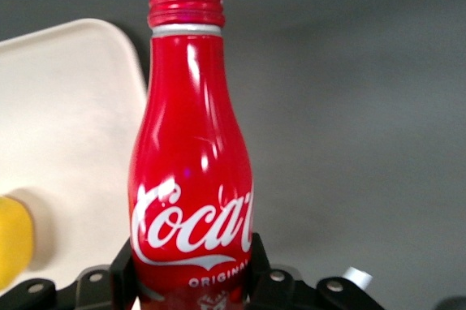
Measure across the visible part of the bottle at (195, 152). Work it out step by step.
True size: about 4.2 cm
Edges: (132, 152), (247, 152)
Apparent size = 247 - 132 = 115 px
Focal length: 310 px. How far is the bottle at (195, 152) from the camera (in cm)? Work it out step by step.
Depth = focal length * true size / apparent size = 310 * 4.2 / 115 = 11.3 cm
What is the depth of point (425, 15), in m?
0.237
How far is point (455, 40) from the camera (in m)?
0.240
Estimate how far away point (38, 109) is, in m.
0.262
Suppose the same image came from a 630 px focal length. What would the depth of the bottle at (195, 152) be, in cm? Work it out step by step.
Depth = focal length * true size / apparent size = 630 * 4.2 / 115 = 23.0 cm
